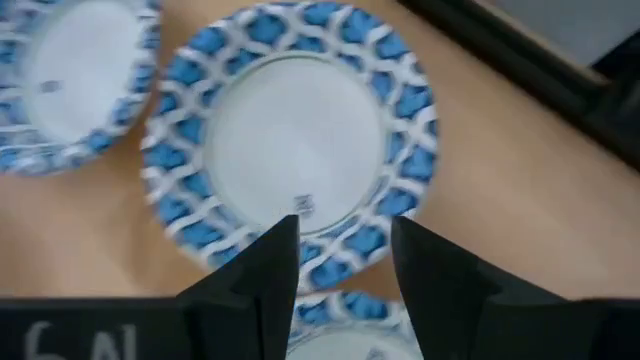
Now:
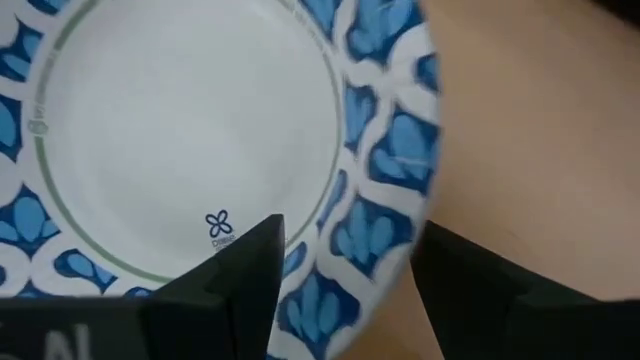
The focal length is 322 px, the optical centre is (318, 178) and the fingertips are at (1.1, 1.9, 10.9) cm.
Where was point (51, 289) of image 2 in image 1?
[211, 223]
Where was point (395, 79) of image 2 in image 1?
[416, 129]
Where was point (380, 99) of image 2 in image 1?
[408, 138]
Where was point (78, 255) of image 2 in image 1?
[224, 207]
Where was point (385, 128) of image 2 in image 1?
[409, 153]
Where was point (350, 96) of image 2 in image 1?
[390, 136]
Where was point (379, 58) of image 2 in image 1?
[408, 118]
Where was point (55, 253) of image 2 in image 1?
[212, 205]
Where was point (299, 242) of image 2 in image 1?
[352, 216]
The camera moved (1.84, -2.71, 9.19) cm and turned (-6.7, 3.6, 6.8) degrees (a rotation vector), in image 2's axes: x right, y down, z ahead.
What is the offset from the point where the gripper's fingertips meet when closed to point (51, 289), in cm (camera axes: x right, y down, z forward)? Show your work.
In image 1: (211, 223)
Lens distortion: small
Without the rotation = (211, 223) rotated by (6.7, -3.6, -6.8) degrees = (193, 199)
Shift in x = 193 - 51 = 142 px
Pixels from centre = 193 - 318 = -125 px
Depth = (focal length × move right - pixels from centre × move ahead) / shift = (322 × 1.84 - (-125) × 9.19) / 142 = (592.48 - (-1148.75)) / 142 = 1741.23 / 142 = 12.3 cm
Right of the camera ≈ -10.4 cm
Down from the camera ≈ 4.3 cm
Offset = (right, down, depth) - fingertips = (-10.4, 4.3, 12.3) - (1.1, 1.9, 10.9) = (-11.5, 2.4, 1.4) cm
Between the fingers? no
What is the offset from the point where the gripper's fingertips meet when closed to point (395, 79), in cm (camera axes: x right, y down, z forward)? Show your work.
In image 1: (416, 129)
Lens distortion: small
Without the rotation = (416, 129) rotated by (6.7, -3.6, -6.8) degrees = (388, 81)
Shift in x = 388 - 395 = -7 px, too small to triangulate
Estimated depth ≈ 8.9 cm
Right of the camera = (x - centre x) × depth / focal length = (395 - 318) × 8.9 / 322 = 2.1 cm
Down from the camera = (y - centre y) × depth / focal length = (79 - 178) × 8.9 / 322 = -2.7 cm
Offset = (right, down, depth) - fingertips = (2.1, -2.7, 8.9) - (1.1, 1.9, 10.9) = (1.0, -4.6, -2.0) cm
Between the fingers? no
